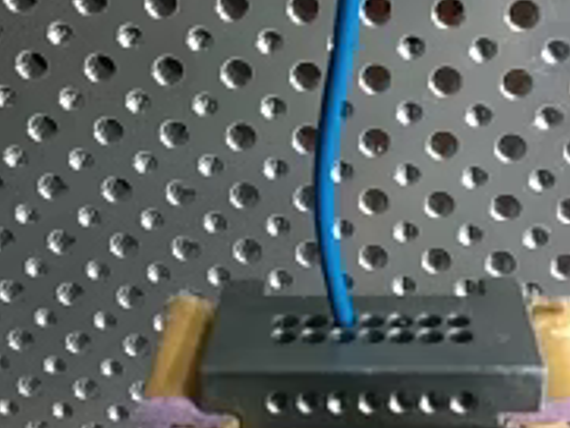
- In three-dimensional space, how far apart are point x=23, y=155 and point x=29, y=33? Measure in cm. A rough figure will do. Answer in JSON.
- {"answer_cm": 4}
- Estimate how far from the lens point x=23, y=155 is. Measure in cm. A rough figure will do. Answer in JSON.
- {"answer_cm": 30}
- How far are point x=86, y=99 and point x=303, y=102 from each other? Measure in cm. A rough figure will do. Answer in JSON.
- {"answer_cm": 6}
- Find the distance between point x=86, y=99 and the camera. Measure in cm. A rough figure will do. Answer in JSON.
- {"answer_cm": 29}
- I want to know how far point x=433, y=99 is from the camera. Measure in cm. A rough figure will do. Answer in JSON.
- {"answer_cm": 27}
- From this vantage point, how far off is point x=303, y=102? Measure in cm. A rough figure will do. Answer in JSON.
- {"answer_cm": 28}
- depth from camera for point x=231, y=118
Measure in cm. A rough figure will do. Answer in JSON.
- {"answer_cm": 28}
